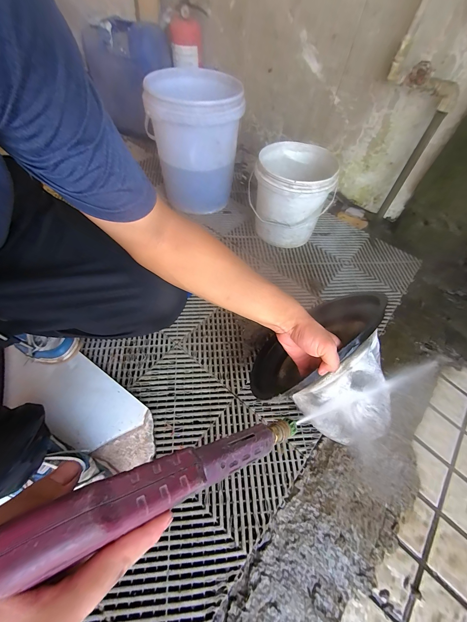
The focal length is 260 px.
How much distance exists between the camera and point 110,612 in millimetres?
415

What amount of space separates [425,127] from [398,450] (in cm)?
95.5

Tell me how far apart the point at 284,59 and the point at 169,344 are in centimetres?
110.0

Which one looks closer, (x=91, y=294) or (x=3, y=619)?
(x=3, y=619)

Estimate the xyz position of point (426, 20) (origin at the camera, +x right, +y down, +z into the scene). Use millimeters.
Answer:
(515, -775, 690)

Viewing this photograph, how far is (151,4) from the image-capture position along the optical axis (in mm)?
1075

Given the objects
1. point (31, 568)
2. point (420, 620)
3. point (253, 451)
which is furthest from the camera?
point (420, 620)

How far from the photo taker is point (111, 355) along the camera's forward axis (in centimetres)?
65.4

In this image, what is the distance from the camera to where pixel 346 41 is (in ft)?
2.695

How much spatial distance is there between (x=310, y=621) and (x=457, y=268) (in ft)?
3.584

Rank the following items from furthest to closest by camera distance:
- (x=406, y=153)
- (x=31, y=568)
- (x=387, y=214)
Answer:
(x=387, y=214) → (x=406, y=153) → (x=31, y=568)

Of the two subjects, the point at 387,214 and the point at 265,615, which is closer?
the point at 265,615

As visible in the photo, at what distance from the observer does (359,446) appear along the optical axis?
1.921 ft

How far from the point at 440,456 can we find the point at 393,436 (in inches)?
5.67

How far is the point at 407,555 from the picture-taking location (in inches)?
21.03

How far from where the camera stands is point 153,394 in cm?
60.3

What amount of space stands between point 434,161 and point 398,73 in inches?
11.14

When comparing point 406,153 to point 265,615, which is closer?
point 265,615

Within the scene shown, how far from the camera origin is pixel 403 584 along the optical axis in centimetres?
51.1

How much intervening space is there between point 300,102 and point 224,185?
467 millimetres

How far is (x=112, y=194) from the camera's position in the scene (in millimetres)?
261

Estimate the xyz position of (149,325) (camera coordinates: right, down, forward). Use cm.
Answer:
(-13.4, 2.3, 41.1)

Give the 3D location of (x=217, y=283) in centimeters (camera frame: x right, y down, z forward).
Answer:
(-2.3, -4.0, 37.5)
